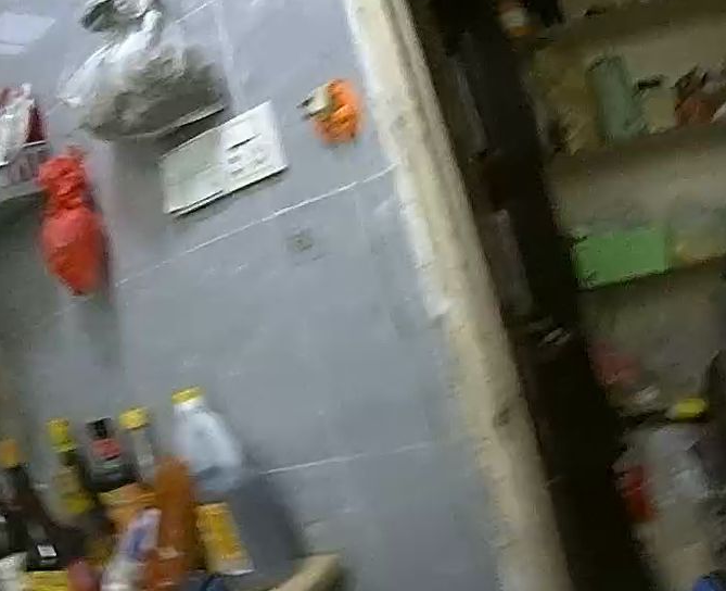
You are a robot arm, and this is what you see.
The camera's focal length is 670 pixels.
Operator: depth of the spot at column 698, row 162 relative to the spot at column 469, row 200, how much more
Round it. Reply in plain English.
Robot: Relative to the spot at column 469, row 200, the spot at column 698, row 162 is further back by 1.0 meters.
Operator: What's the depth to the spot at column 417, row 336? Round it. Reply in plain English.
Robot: The scene depth at the spot at column 417, row 336 is 0.7 meters.
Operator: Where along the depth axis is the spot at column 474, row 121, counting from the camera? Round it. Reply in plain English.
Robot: The spot at column 474, row 121 lies at roughly 1.5 meters from the camera.
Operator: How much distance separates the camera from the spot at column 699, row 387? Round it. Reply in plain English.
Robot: The camera sees the spot at column 699, row 387 at a depth of 1.7 meters.
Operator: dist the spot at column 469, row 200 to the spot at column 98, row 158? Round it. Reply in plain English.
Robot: As the crow flies, the spot at column 469, row 200 to the spot at column 98, row 158 is 0.5 meters.
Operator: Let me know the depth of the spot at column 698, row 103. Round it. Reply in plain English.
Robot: The distance from the camera to the spot at column 698, row 103 comes out to 1.7 meters.
